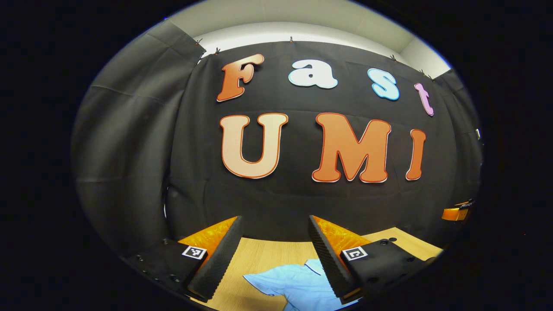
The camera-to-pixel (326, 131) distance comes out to 52.4 centimeters.
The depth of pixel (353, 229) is 52.9 centimeters.
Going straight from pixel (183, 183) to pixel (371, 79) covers 112.2 centimeters.
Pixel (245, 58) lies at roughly 59.3 centimeters from the camera.
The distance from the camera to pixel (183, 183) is 57.9 centimeters.
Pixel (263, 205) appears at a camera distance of 58.8 centimeters.
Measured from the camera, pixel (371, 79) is 45.5 centimeters away.
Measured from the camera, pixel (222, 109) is 62.9 centimeters away.
